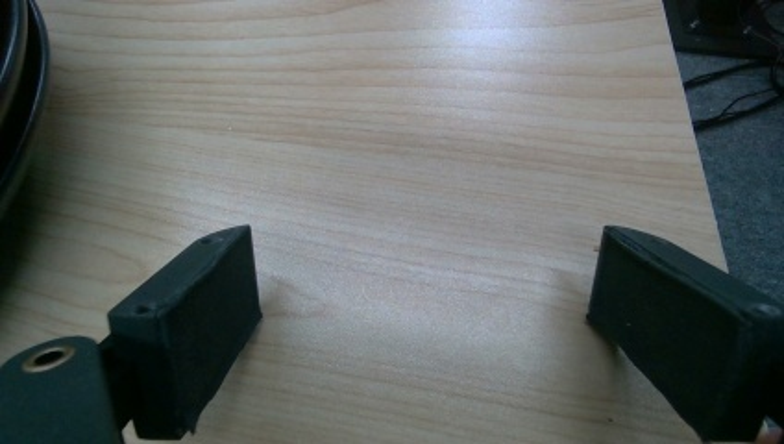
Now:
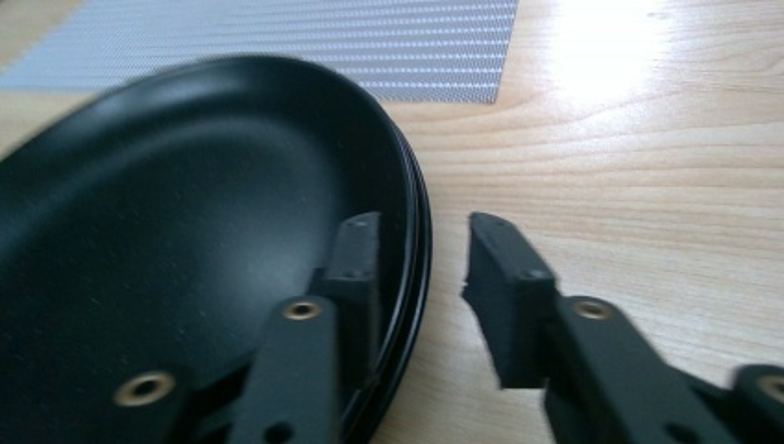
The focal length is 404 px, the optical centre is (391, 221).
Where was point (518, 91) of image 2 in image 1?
out of view
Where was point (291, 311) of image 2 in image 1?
on the gripper
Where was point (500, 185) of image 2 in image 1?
[217, 82]
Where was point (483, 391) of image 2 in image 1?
hidden
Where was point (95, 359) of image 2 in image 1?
out of view
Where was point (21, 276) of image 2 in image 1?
out of view
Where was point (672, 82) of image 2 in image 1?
out of view
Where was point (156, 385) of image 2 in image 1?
on the gripper
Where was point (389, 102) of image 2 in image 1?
out of view
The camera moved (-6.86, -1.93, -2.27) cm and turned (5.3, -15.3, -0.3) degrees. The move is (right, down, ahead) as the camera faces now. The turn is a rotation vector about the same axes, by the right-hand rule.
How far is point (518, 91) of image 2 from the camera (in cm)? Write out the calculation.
In image 1: out of view, so can't triangulate
Estimated depth ≈ 20.6 cm
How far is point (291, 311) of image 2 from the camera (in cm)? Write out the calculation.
In image 1: it moves with the camera, so can't triangulate
Estimated depth ≈ 6.8 cm
